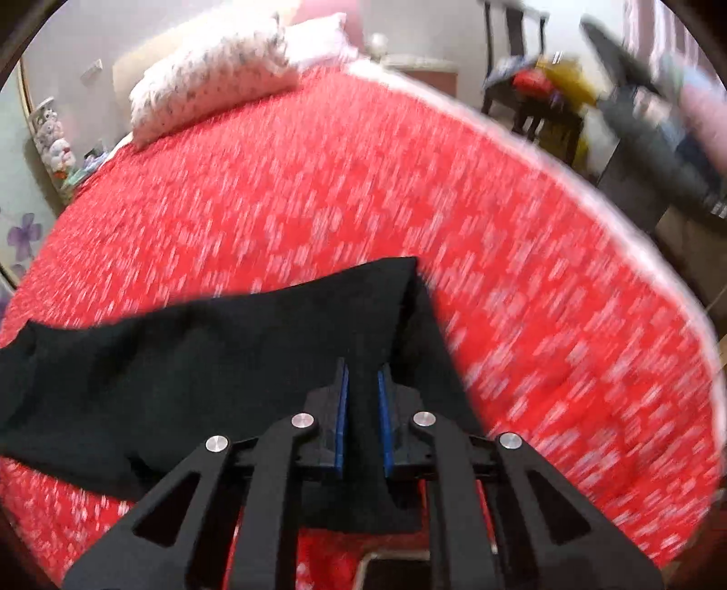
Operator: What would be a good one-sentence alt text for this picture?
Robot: A black gripper closes on a piece of dark fabric lying on a bed with a red and white patterned cover.
Operator: Tell me the distance between the camera and pixel <288, 277>. In cm, please.
Robot: 23.5 cm
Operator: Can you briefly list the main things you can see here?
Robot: Bed, patterned cover, pillows, dark cloth, gripper, cluttered chair
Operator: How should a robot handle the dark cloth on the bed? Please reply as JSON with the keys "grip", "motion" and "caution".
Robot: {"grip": "pinch a fold of the cloth between the fingertips", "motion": "lift slowly, then lay it flat or fold it over", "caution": "avoid catching the bed cover underneath"}
